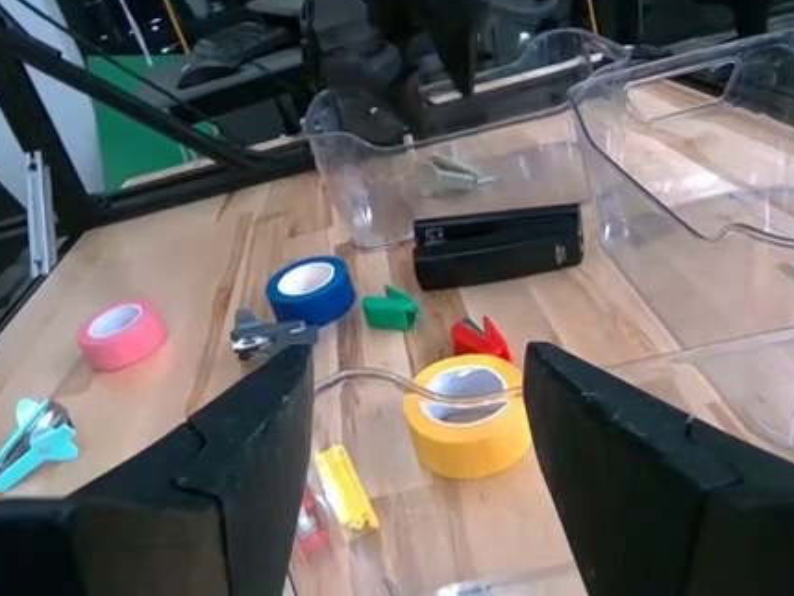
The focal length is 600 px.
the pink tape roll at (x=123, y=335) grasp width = 5.8 cm
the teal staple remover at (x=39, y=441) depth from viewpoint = 35.6 cm
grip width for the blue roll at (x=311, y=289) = 5.8 cm
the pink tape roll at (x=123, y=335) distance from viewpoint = 43.3 cm
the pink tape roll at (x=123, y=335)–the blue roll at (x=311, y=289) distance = 14.1 cm
